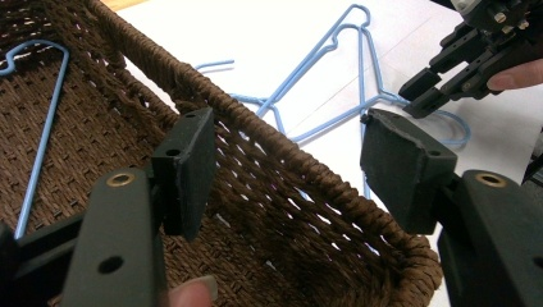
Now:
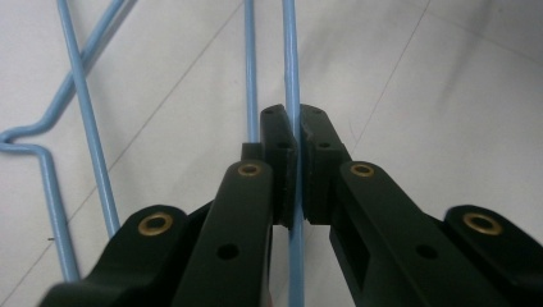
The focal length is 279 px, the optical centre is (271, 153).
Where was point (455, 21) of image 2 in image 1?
[457, 104]
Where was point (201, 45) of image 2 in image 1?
[340, 88]
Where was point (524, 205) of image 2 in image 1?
hidden
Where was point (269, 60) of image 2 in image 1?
[370, 100]
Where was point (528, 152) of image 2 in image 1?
[490, 160]
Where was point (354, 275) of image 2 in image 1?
on the gripper
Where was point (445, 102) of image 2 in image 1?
[451, 133]
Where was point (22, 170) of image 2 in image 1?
[265, 113]
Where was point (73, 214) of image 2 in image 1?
[286, 132]
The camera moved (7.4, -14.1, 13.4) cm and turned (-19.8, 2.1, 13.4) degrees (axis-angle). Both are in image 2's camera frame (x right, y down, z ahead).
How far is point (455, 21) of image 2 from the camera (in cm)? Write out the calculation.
Match in image 1: (457, 104)
Lens distortion: small
With the camera's turn undone = (457, 104) rotated by (19.8, -2.1, -13.4) degrees = (441, -53)
Shift in y = -53 - 21 = -74 px
Pixels from centre = -53 - 153 = -206 px
Depth = (focal length * move down - pixels from centre * move ahead) / shift = (279 * (-14.1) - (-206) * 13.4) / (-74) = (-3933.9 - (-2760.4)) / (-74) = -1173.5 / (-74) = 15.9 cm
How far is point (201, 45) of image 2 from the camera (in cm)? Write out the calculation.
Match in image 1: (340, 88)
Lens distortion: small
With the camera's turn undone = (340, 88) rotated by (19.8, -2.1, -13.4) degrees = (308, -42)
Shift in x = 308 - 201 = 107 px
Pixels from centre = 308 - 271 = 37 px
Depth = (focal length * move right - pixels from centre * move ahead) / shift = (279 * 7.4 - 37 * 13.4) / 107 = (2064.6 - 495.8) / 107 = 1568.8 / 107 = 14.7 cm
